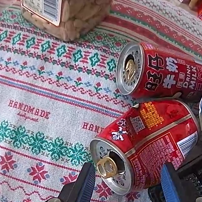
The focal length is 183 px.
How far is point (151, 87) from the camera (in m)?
0.147
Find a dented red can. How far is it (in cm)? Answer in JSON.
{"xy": [146, 149], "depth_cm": 13.3}
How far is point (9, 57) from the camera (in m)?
0.145
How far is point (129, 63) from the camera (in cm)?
16.0
